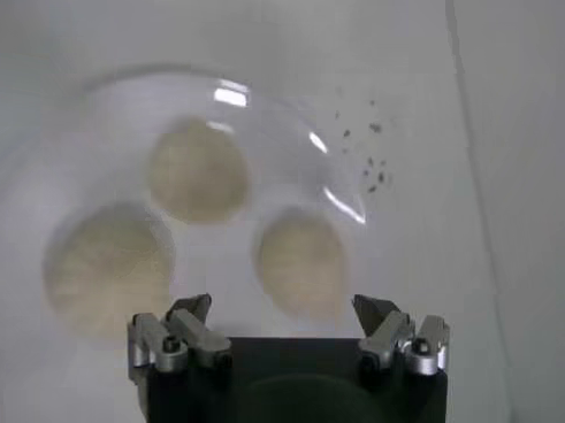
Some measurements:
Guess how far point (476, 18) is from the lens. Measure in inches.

That's 19.1 inches.

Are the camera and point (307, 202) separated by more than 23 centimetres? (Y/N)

Y

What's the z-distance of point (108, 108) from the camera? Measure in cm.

Close to 28.2 centimetres.

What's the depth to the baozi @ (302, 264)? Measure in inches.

Its depth is about 13.8 inches.

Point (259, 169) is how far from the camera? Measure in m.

About 0.342 metres from the camera.

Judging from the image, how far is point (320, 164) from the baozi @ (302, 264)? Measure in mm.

They're about 95 millimetres apart.

